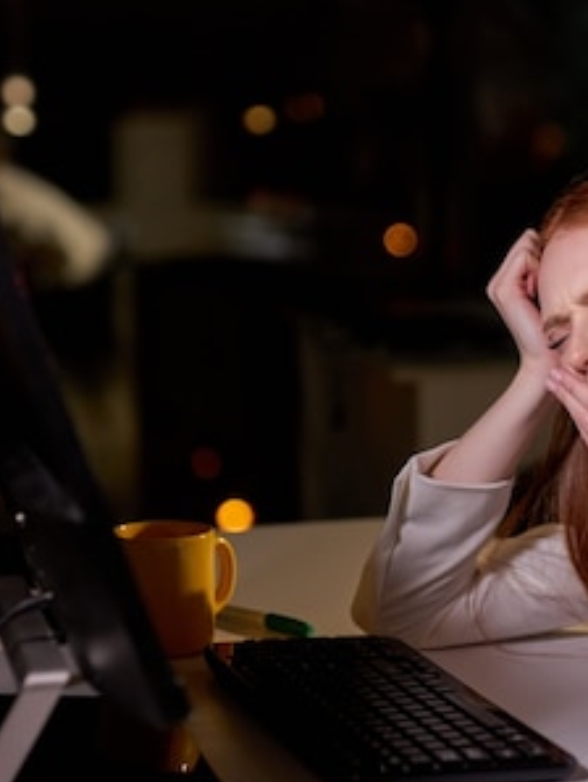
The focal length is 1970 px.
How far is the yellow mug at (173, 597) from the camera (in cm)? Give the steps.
Edges: (174, 521), (174, 660)
Actual size ~ 11.5 cm
Size in the image = 660 - 521 = 139 px
Depth = focal length * actual size / size in the image = 1970 * 11.5 / 139 = 163.0 cm
